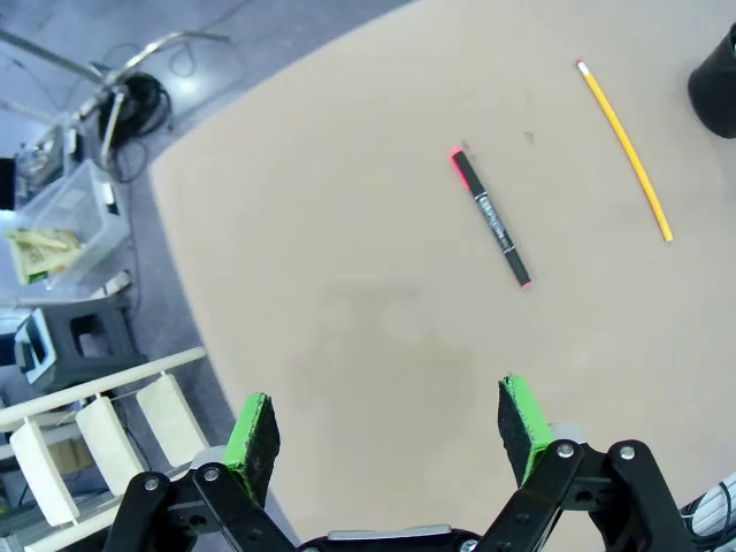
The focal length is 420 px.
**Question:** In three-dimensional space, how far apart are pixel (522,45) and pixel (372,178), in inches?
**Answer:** About 7.9in

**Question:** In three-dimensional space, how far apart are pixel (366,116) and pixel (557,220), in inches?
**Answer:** About 7.8in

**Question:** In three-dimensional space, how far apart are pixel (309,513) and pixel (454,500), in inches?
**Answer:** About 6.0in

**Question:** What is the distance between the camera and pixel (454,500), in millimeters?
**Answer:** About 352mm

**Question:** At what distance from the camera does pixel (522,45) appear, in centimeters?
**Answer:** About 33.7cm

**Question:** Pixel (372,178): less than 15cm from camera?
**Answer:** No

